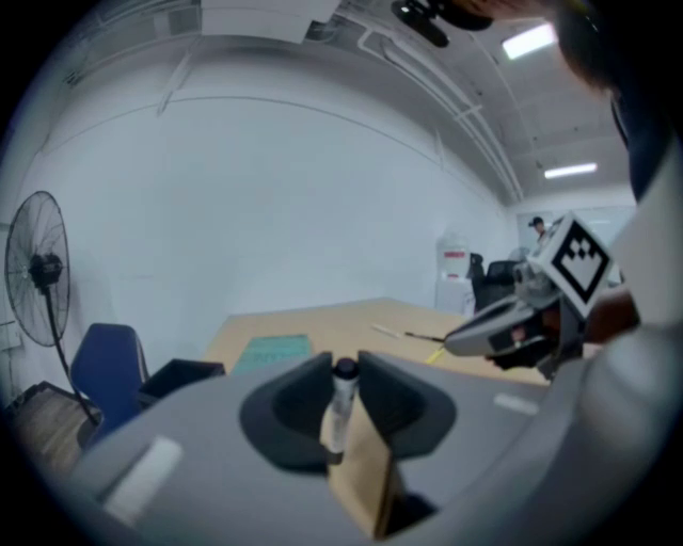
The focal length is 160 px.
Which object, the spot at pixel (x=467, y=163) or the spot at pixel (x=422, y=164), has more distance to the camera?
the spot at pixel (x=467, y=163)
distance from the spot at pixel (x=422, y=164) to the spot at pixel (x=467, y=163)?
roughly 1.50 m
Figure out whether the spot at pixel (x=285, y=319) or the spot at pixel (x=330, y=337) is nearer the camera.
the spot at pixel (x=330, y=337)
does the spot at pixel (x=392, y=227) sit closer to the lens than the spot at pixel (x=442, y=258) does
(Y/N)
Y
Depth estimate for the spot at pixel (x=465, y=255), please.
roughly 1.22 m
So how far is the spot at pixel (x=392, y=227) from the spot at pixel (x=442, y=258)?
roughly 0.66 m
